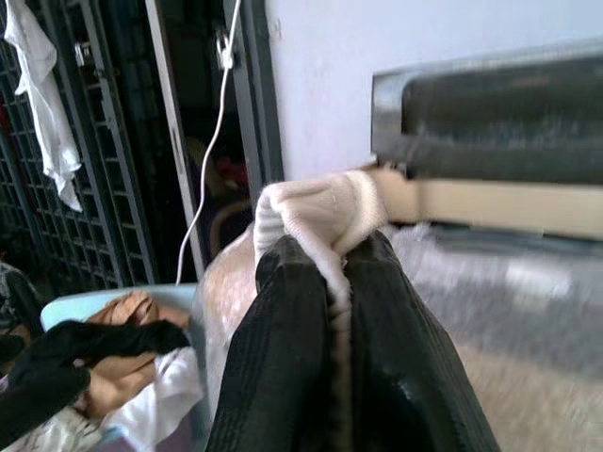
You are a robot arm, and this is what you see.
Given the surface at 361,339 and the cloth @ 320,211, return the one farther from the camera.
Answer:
The cloth @ 320,211 is further away.
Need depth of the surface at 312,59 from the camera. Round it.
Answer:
The surface at 312,59 sits about 0.83 meters away.
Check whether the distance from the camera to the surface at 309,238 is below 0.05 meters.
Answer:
no
